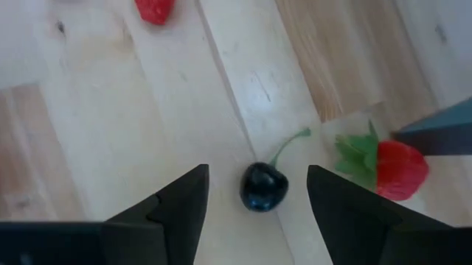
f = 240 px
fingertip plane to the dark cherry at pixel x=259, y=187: 1 centimetre
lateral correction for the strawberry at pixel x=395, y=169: Right
